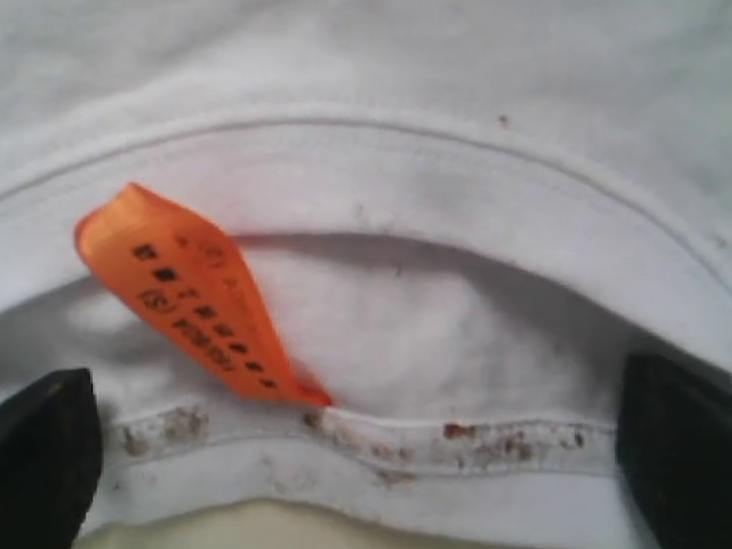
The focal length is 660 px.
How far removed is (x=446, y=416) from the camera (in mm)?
124

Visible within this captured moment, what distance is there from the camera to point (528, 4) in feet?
0.34

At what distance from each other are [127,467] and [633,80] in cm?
11.6

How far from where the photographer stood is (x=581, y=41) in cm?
10.6

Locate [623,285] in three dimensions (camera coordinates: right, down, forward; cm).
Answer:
(4.1, 0.2, 10.8)

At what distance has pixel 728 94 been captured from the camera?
0.11m

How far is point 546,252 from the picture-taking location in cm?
10.9

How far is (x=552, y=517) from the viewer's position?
0.13m

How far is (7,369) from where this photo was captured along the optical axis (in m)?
0.12

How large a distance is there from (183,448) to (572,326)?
3.04 inches

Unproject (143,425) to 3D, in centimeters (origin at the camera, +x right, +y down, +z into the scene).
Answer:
(-4.3, 2.9, 13.0)

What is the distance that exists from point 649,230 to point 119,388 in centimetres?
10.0

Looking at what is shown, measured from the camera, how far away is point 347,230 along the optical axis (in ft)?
0.37

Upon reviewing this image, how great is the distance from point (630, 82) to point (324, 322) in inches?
2.58

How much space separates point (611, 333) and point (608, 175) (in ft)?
0.09

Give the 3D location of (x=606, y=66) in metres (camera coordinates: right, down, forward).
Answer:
(0.039, -0.034, 0.108)

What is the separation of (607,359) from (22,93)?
0.11 metres

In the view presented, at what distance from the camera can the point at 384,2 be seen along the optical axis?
0.10 metres
